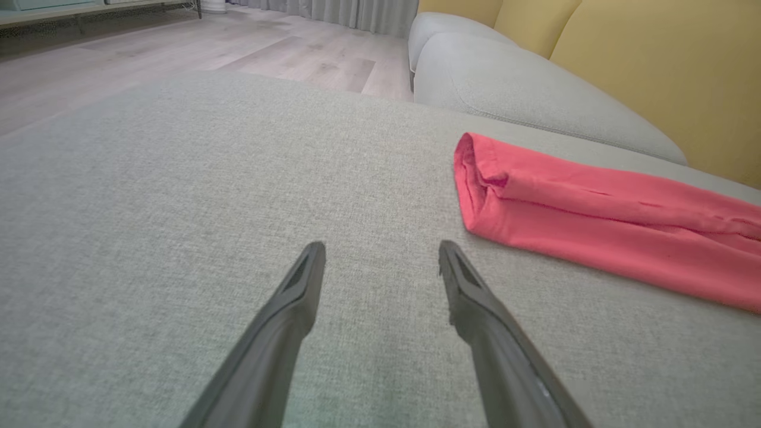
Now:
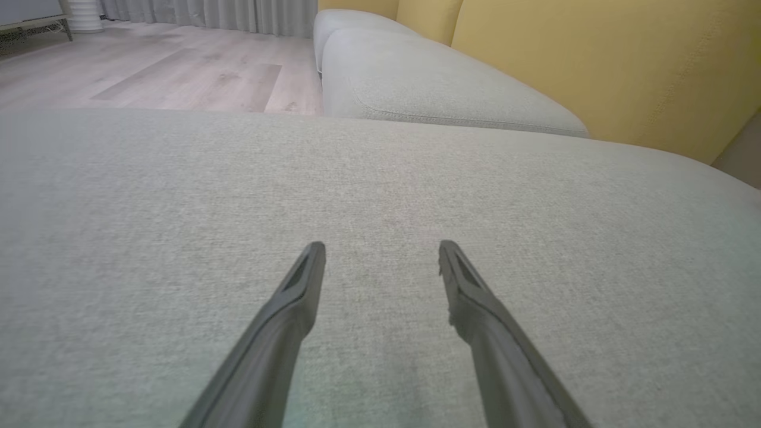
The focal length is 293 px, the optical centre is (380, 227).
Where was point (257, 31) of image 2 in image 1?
[355, 26]
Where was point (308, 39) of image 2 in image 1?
[402, 39]
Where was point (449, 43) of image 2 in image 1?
[548, 56]
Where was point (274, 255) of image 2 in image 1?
[432, 193]
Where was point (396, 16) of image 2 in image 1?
[494, 25]
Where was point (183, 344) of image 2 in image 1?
[385, 230]
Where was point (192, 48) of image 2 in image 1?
[298, 37]
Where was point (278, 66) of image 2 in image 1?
[372, 62]
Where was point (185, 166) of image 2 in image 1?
[355, 126]
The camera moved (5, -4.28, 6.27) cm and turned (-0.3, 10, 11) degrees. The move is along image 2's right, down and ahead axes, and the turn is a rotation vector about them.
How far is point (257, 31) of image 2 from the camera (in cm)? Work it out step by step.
Match in image 1: (355, 26)
Lens distortion: small
With the camera's turn undone = (355, 26) rotated by (0.3, -10, -11) degrees = (262, 29)
Shift in x = 262 − 257 = 5 px, too small to triangulate
Depth ≈ 289.9 cm
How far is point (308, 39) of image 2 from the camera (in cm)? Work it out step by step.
Match in image 1: (402, 39)
Lens distortion: small
With the camera's turn undone = (402, 39) rotated by (0.3, -10, -11) degrees = (314, 39)
Shift in x = 314 − 308 = 6 px, too small to triangulate
Depth ≈ 294.6 cm
